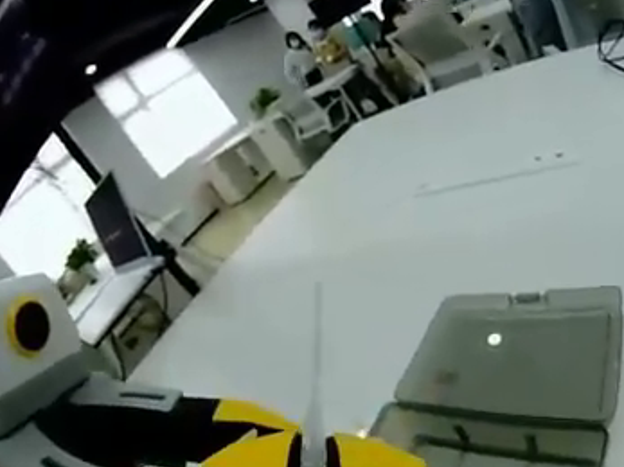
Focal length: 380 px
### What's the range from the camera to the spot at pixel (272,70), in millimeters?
5821 mm.

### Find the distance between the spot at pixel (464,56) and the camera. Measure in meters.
I'd say 1.808 m.

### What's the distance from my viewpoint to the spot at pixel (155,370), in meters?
Around 0.641 m.

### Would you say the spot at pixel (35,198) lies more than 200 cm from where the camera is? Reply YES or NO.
YES

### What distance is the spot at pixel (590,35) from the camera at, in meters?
The spot at pixel (590,35) sits about 1.087 m away.

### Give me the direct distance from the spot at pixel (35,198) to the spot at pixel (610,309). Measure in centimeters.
Estimated: 517.6 cm.

